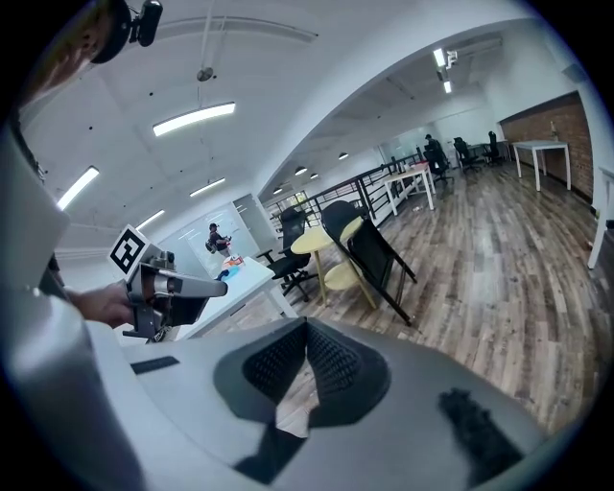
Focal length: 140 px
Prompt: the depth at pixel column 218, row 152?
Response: Maybe 3.59 m.

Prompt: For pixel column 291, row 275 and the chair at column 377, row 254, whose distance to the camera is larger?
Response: Farther: pixel column 291, row 275

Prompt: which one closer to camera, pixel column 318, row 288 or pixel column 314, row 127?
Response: I'd say pixel column 318, row 288.

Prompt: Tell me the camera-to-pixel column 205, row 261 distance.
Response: It's 4.66 m away.

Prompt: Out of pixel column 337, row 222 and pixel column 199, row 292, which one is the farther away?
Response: That would be pixel column 337, row 222.

